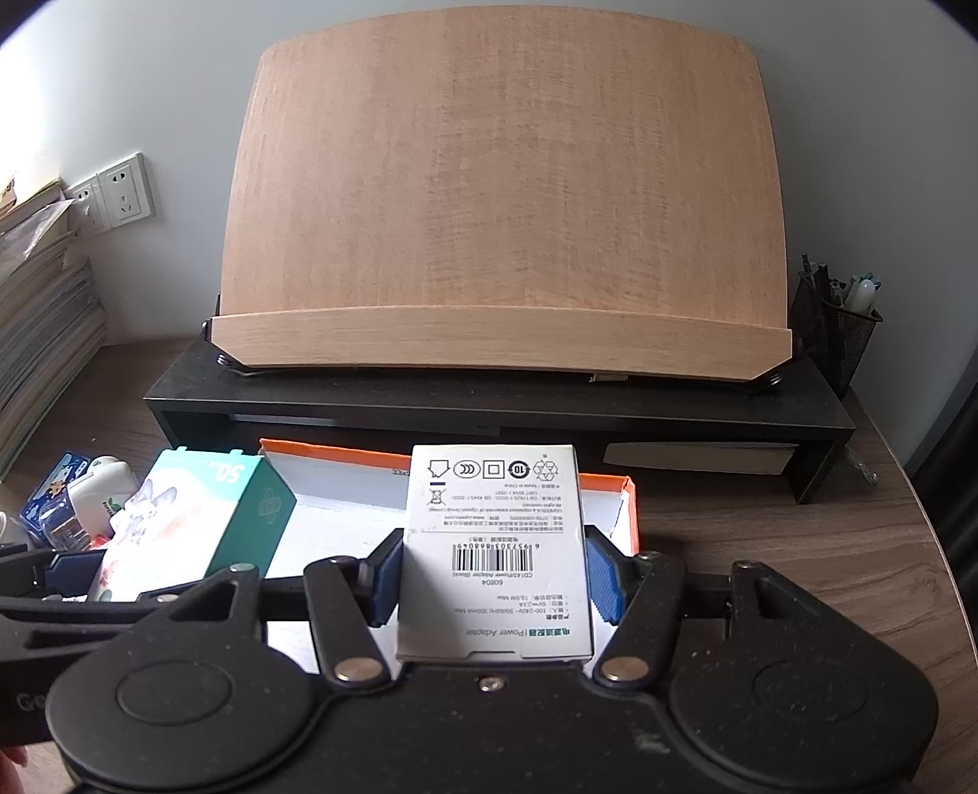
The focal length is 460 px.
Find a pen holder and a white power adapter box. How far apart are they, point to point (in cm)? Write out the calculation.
Pen holder: at (833, 335), depth: about 32.3 cm
White power adapter box: at (494, 575), depth: about 11.9 cm
Offset in the image plane: about 33.5 cm
Depth offset = 32.3 - 11.9 = 20.4 cm
Distance = sqrt(offset in the image plane^2 + depth offset^2) = sqrt(33.5^2 + 20.4^2) = 39.2 cm
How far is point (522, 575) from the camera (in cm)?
11.9
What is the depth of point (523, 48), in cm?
22.8
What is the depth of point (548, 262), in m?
0.253
